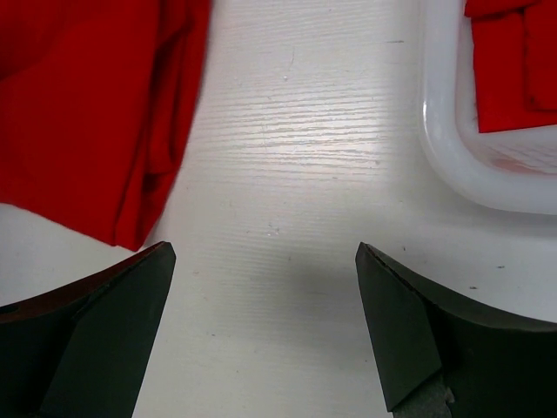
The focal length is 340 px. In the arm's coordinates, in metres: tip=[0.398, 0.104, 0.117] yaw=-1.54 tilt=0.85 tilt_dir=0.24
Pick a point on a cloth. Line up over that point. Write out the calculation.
Cloth: at (101, 74)
Going straight down, the gripper lands at: (303, 229)
Error right in the picture ≈ -0.148 m
Error up in the picture ≈ 0.113 m
Picture right, in the arm's axes = (cos(yaw), sin(yaw)) = (cos(-1.54), sin(-1.54)) = (0.031, -1.000)
Picture up, in the arm's axes = (-sin(yaw), cos(yaw)) = (1.000, 0.031)
Move = error right × picture right + error up × picture up = -0.148 × (0.031, -1.000) + 0.113 × (1.000, 0.031) = (0.108, 0.152) m
Goal = tip + move = (0.398, 0.104) + (0.108, 0.152) = (0.506, 0.256) m
Distance to move = √(0.108² + 0.152²) = 0.186 m
Lined up already (within 0.02 m)? 0.186 ≥ 0.02, so no
